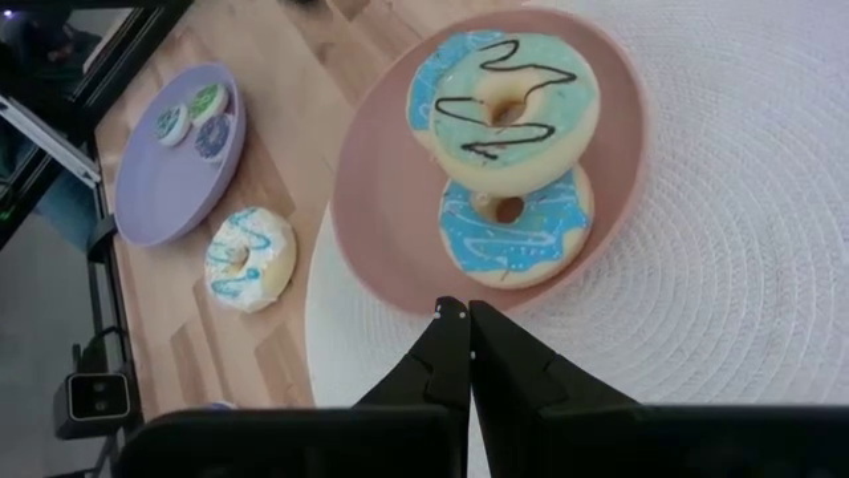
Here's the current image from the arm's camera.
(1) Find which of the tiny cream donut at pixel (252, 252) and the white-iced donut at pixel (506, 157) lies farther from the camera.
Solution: the tiny cream donut
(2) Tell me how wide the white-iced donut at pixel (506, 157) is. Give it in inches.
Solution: approx. 3.1 inches
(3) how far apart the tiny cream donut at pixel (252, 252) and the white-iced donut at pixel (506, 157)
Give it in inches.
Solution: approx. 8.3 inches
